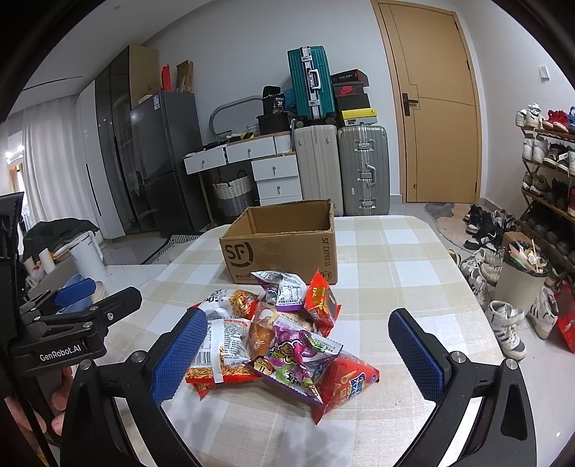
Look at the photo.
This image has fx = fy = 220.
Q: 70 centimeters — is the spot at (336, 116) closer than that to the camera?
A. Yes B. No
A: B.
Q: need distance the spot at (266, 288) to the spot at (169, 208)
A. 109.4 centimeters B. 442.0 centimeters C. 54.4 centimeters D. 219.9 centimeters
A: D.
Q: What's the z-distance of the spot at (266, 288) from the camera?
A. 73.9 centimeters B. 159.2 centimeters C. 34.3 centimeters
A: C.
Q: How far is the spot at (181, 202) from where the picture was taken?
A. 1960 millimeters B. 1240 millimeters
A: A.
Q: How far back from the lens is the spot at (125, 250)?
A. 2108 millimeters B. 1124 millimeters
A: A.
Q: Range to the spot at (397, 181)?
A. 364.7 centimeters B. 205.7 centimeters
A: B.
